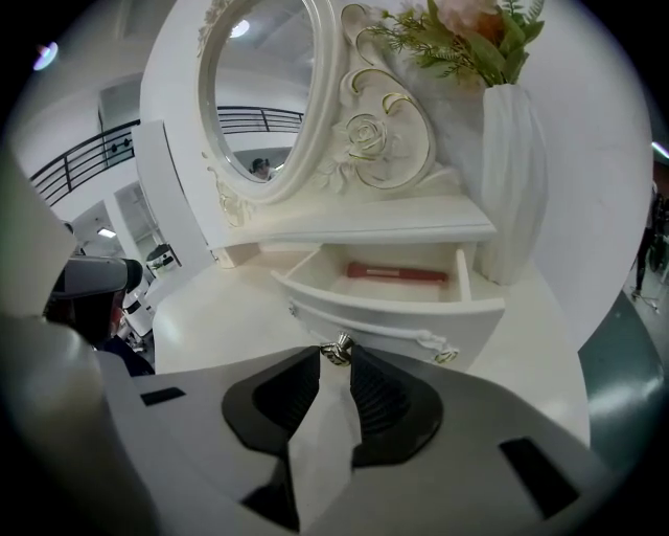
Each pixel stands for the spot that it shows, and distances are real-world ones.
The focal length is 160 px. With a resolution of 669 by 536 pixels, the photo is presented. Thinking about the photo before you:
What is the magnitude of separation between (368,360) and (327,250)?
0.127m

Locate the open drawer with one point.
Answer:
(386, 299)

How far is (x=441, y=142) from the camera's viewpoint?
0.160 meters

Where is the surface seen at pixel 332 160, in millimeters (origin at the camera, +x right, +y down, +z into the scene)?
(-4, -180, 231)

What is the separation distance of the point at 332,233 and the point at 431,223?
0.293 feet

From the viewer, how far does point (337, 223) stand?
190 mm

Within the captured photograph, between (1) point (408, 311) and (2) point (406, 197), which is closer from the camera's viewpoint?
(1) point (408, 311)

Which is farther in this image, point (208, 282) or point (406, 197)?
point (208, 282)

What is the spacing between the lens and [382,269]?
0.180m

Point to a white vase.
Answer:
[511,188]

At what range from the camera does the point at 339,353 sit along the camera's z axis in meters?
0.104

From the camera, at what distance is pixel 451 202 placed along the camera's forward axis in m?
0.149

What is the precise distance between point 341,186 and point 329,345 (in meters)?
0.244

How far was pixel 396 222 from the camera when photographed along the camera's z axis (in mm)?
134

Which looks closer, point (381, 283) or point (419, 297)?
point (419, 297)

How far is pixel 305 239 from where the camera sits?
0.185 metres

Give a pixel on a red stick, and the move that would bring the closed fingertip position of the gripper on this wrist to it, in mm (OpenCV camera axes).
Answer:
(398,273), offset (78, -48, 62)

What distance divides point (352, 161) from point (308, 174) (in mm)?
95

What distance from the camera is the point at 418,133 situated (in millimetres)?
149

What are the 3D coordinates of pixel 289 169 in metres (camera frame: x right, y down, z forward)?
(-0.089, -0.192, 0.266)
